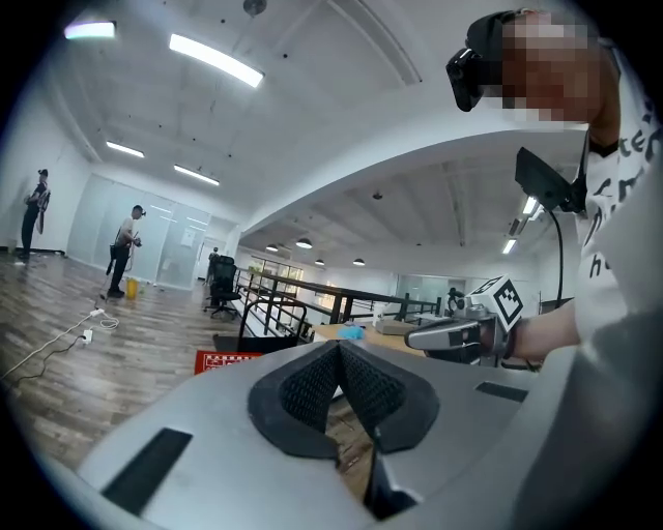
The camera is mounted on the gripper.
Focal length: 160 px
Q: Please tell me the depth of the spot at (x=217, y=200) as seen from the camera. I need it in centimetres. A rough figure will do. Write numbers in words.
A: Four hundred eleven centimetres.
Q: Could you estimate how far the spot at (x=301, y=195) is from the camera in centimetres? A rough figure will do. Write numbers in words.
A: Two hundred seventeen centimetres.
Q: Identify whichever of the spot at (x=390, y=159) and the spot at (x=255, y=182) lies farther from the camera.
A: The spot at (x=255, y=182).
